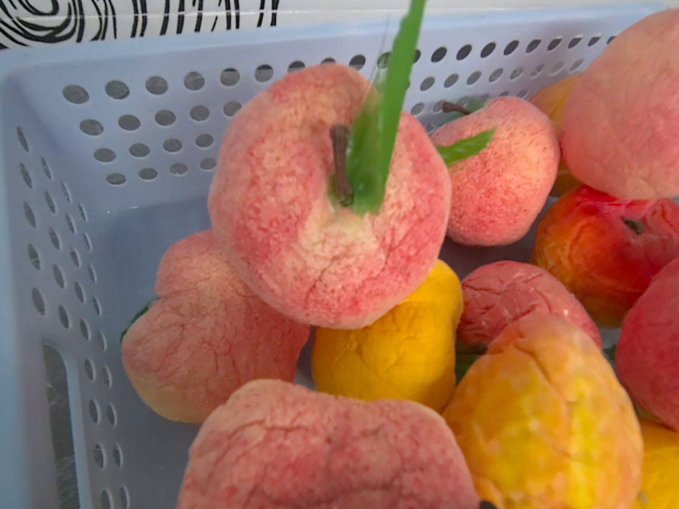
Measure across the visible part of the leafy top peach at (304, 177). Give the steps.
Actual span: about 6.8 cm
Opposite edges: (239, 115), (419, 285)
Span in the image = sqrt((419 - 239)^2 + (285 - 115)^2) = 248 px
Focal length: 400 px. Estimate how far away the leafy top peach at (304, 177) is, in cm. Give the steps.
Distance from the camera = focal length * actual span / span in the image = 400 * 6.8 / 248 = 11.0 cm
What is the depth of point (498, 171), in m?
0.183
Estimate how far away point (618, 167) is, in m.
0.166
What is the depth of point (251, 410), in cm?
7.8
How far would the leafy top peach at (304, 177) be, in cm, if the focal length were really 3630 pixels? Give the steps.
Distance from the camera = focal length * actual span / span in the image = 3630 * 6.8 / 248 = 99.5 cm
